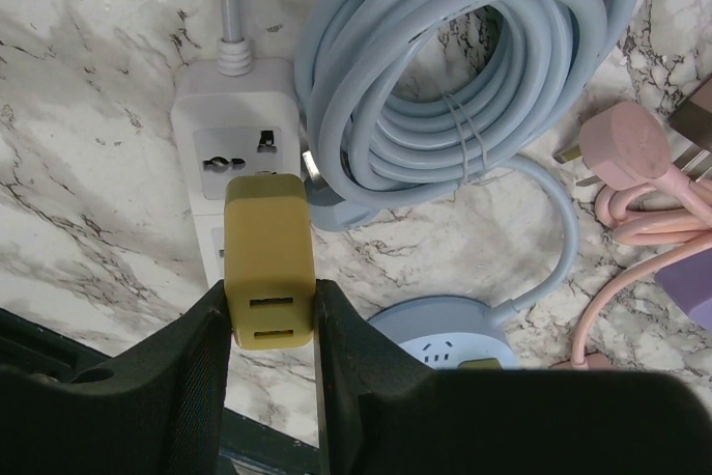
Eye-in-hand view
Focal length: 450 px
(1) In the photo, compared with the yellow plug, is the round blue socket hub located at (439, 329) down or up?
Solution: Down
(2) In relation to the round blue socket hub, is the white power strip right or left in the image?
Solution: Left
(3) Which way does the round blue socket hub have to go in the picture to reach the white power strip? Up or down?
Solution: Up
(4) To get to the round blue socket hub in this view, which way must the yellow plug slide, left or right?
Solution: Right
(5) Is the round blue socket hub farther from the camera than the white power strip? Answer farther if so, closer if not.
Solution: Farther
